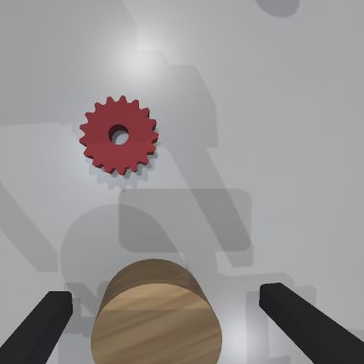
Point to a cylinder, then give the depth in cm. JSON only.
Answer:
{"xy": [155, 331], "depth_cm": 13.4}

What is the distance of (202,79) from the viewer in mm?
181

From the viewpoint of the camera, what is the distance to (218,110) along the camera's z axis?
182 millimetres

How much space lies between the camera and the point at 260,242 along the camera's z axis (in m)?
0.185

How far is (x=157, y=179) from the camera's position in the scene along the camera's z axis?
0.179m

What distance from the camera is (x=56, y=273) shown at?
0.173 m

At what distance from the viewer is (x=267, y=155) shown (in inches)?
7.28

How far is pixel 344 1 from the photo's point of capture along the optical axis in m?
0.191

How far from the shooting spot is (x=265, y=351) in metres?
0.185

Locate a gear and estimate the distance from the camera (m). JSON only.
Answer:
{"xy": [114, 123], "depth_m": 0.157}
